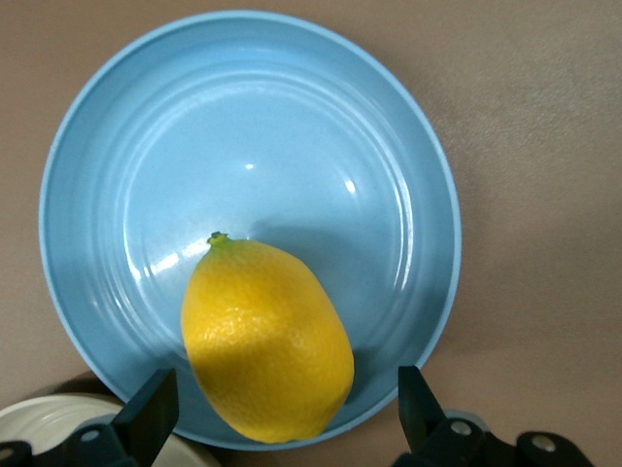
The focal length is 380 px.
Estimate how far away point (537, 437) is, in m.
0.10
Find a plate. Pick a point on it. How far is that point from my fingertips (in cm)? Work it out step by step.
Where the fingertips would meet: pixel (288, 371), depth ≈ 16.4 cm
Plate: pixel (145, 136), depth ≈ 18.7 cm
Ahead = object depth − fingertip depth = 18.7 − 16.4 = 2.3 cm
Right of the fingertips ≈ -7.3 cm
Down from the fingertips ≈ -10.9 cm
Total distance = √(ahead² + right² + down²) = √(2.3² + (-7.3)² + (-10.9)²) = 13.3 cm
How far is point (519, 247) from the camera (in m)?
0.17
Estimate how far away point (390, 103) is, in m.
0.16
